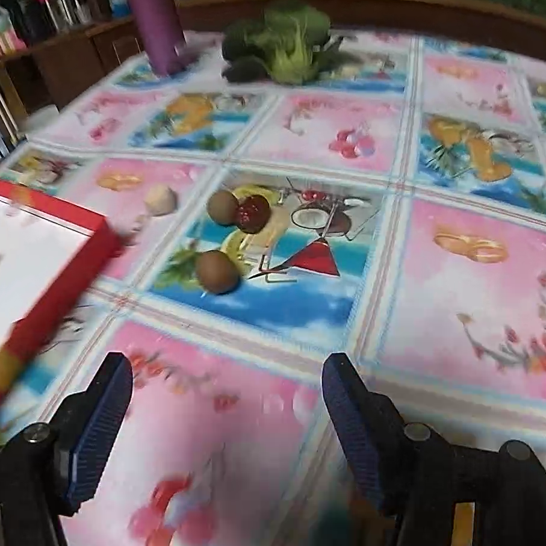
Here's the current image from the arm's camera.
The real-world width of the brown round fruit @ (x=216, y=271) is close to 2.2 centimetres.
The depth of the tray is 27.3 centimetres.
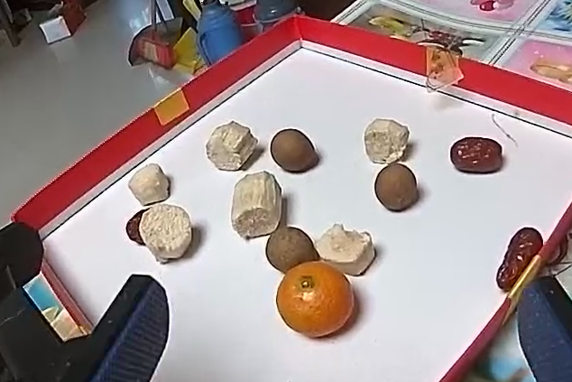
The real-world width of the orange @ (x=316, y=298) is close to 3.2 centimetres.
The depth of the wrinkled dark red date @ (x=527, y=241) is 23.3 centimetres.
